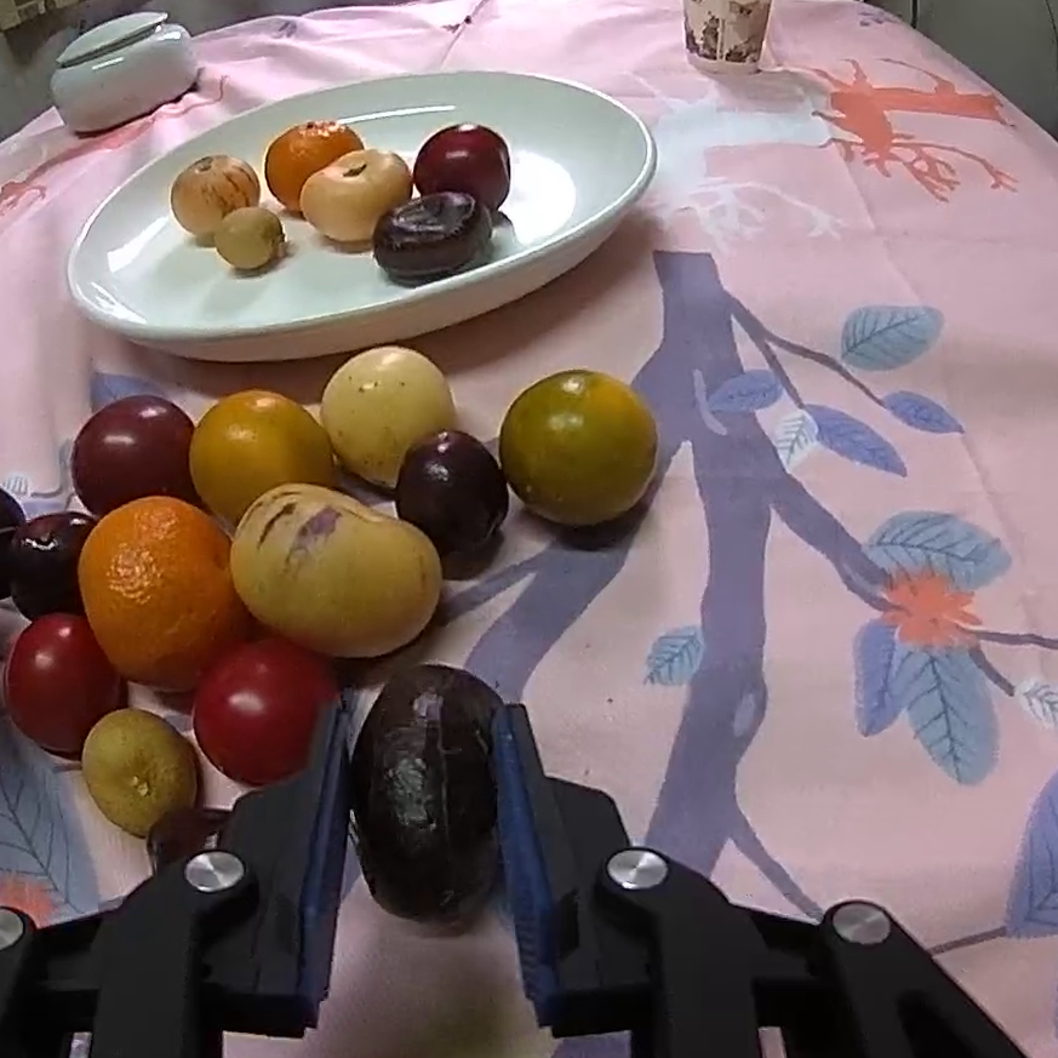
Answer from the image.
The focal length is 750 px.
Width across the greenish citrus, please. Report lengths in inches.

~1.5 in

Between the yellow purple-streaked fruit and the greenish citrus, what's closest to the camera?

The yellow purple-streaked fruit

